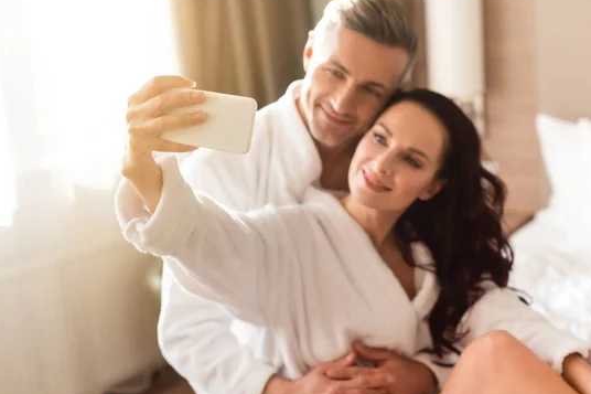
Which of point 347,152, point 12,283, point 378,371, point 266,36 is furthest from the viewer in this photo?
point 266,36

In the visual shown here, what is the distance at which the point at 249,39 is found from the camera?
9.27 feet

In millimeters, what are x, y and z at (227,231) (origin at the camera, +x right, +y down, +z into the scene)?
(-114, 58, 1289)

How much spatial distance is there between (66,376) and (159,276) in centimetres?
44

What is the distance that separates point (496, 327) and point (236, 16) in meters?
1.62

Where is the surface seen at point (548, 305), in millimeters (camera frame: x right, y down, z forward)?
(671, 287, 2018)

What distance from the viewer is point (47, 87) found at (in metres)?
2.28

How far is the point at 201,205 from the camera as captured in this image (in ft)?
4.03

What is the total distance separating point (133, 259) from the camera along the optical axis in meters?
2.57

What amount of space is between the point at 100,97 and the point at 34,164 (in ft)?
1.00

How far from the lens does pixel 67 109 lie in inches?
92.3

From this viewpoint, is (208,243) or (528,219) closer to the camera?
(208,243)

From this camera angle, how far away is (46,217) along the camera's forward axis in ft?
7.63

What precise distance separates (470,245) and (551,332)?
266 millimetres

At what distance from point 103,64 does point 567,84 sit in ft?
5.35

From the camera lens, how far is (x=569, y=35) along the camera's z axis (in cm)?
271

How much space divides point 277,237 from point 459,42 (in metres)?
1.70

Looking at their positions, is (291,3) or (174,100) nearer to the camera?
(174,100)

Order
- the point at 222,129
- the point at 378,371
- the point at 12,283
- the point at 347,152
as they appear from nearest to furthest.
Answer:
the point at 222,129, the point at 378,371, the point at 347,152, the point at 12,283

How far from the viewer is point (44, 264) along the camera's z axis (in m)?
2.29

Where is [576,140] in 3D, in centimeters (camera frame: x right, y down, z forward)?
(96, -19, 260)

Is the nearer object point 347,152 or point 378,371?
point 378,371

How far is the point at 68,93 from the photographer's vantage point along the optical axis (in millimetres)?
2335
